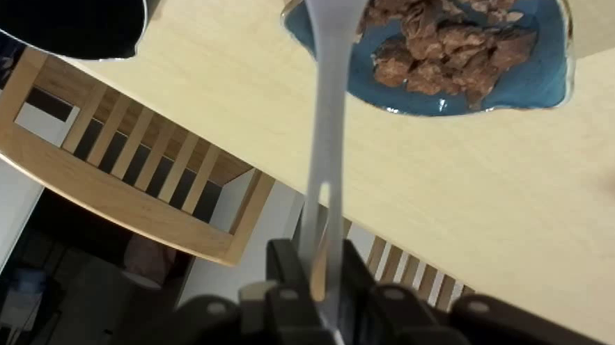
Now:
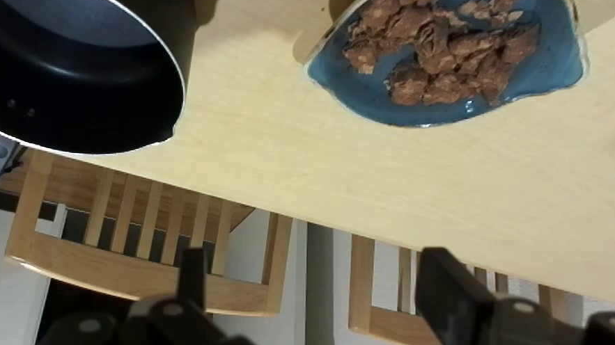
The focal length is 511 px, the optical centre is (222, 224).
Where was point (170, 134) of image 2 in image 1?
[133, 52]
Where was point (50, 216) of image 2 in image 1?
[63, 116]
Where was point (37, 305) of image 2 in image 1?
[29, 202]
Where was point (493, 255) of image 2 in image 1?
[459, 264]
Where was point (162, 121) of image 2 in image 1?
[129, 37]
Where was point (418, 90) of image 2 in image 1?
[401, 72]
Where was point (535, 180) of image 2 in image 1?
[511, 199]
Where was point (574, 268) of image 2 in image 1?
[535, 297]
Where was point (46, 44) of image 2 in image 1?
out of view
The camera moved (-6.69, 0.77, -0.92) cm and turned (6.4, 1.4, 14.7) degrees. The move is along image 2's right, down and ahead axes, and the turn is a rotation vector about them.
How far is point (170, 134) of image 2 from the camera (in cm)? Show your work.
Match in image 1: (133, 52)
Lens distortion: small
With the camera's turn undone = (133, 52) rotated by (-6.4, -1.4, -14.7) degrees = (90, 141)
Disparity in x = 90 - 170 = -80 px
Pixels from centre = 90 - 222 = -132 px
Depth = (focal length · move right - pixels from centre · move ahead) / disparity = (511 · (-6.69) - (-132) · (-0.92)) / (-80) = (-3418.59 - 121.44) / (-80) = -3540.03 / (-80) = 44.3 cm
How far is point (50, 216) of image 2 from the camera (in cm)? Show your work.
Match in image 1: (63, 116)
Lens distortion: small
With the camera's turn undone = (63, 116) rotated by (-6.4, -1.4, -14.7) degrees = (36, 218)
Disparity in x = 36 - 50 = -14 px
Pixels from centre = 36 - 222 = -186 px
Depth = (focal length · move right - pixels from centre · move ahead) / disparity = (511 · (-6.69) - (-186) · (-0.92)) / (-14) = (-3418.59 - 171.12) / (-14) = -3589.71 / (-14) = 256.4 cm
